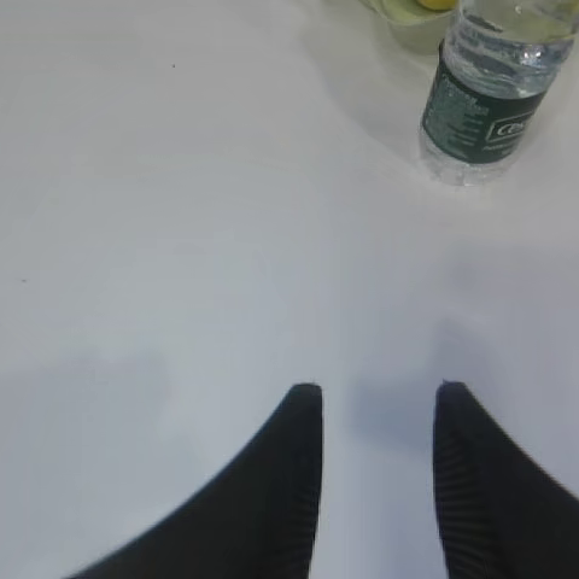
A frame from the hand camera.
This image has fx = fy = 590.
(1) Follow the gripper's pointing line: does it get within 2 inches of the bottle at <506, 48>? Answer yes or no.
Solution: no
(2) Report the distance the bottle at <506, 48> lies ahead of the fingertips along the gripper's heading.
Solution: 184 millimeters
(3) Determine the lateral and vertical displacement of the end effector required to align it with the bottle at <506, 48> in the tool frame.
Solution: 58 millimeters to the right and 69 millimeters up
